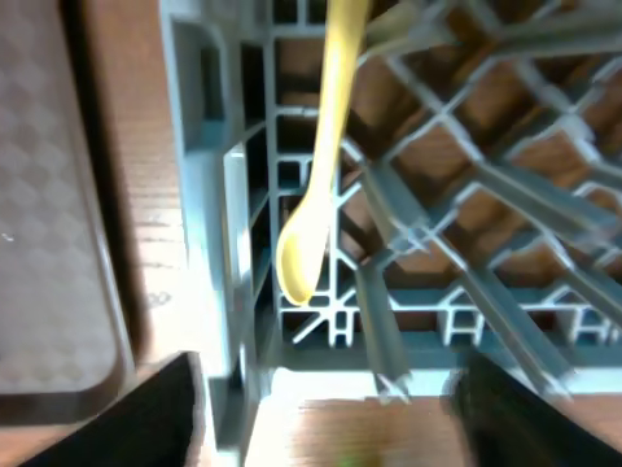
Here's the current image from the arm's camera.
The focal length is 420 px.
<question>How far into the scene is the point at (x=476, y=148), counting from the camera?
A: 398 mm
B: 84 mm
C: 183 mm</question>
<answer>C</answer>
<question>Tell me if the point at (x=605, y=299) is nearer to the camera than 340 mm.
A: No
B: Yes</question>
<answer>B</answer>
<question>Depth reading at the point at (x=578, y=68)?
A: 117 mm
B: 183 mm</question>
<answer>B</answer>
